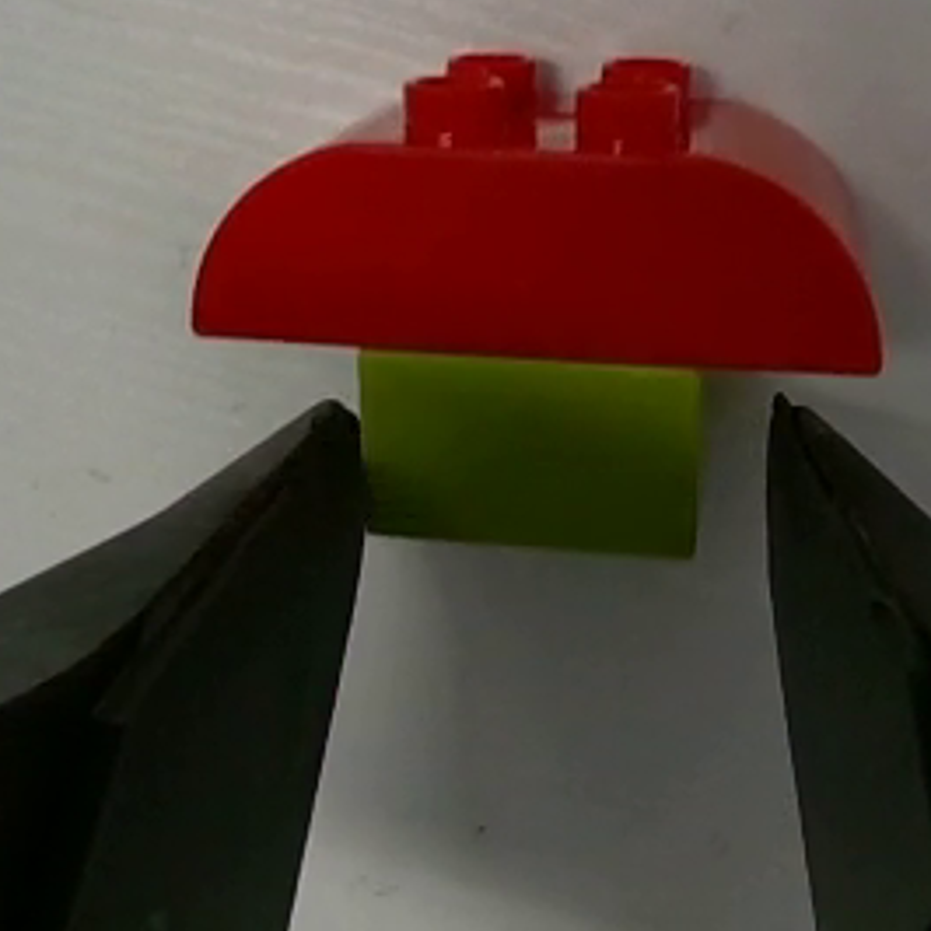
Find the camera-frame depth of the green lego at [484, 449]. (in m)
0.126m.
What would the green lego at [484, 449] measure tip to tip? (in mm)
31mm.
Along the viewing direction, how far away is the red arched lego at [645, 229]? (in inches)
4.6in.
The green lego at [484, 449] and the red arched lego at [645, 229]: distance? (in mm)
26mm.
